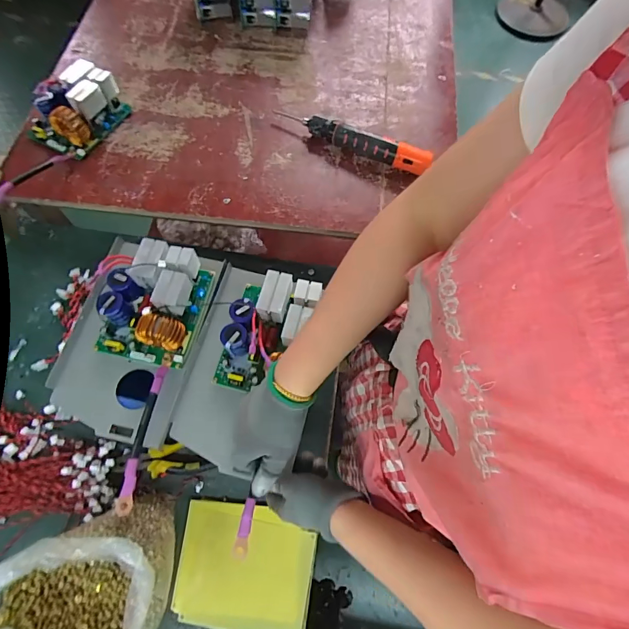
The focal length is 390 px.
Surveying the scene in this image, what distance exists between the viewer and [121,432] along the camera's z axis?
19.35 inches

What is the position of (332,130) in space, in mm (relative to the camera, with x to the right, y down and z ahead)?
(32, -323, 681)

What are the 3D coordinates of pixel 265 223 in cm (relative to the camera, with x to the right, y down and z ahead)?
(-8.1, -15.0, 63.9)

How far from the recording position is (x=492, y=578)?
0.20 meters

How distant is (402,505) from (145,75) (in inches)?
34.12

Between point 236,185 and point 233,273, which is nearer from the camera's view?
point 233,273

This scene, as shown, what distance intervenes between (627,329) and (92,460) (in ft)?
1.97

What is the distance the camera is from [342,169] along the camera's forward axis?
2.234 ft

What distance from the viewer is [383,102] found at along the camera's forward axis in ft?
2.49

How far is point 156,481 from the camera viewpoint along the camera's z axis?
537 mm

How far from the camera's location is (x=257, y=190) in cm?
66.2

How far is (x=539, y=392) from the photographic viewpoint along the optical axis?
6.80 inches

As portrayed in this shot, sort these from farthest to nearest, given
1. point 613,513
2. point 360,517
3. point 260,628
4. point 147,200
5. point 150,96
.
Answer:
point 150,96 > point 147,200 > point 260,628 > point 360,517 > point 613,513

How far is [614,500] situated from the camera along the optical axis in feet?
0.50

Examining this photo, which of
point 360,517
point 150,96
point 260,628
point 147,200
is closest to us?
point 360,517

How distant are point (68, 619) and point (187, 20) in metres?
1.05

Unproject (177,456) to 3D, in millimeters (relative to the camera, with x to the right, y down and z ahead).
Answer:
(-194, 201, 549)

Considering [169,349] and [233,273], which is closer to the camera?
[169,349]

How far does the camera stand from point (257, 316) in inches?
19.69

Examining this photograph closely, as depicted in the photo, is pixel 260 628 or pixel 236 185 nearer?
pixel 260 628

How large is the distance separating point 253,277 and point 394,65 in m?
0.57

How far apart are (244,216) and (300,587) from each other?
0.55 metres

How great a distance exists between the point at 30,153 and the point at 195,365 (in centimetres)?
50.0
